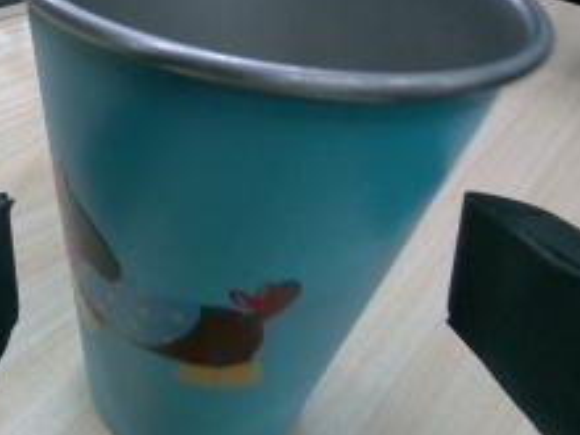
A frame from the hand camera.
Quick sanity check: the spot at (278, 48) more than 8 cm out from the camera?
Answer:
yep
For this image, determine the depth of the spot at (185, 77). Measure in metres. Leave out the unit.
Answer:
0.063
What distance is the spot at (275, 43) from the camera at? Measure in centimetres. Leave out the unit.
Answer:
13.2
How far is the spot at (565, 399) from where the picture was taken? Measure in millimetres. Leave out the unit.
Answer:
82
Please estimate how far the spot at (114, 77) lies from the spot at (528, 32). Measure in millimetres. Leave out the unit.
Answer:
62
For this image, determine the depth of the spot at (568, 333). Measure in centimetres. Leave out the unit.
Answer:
8.1
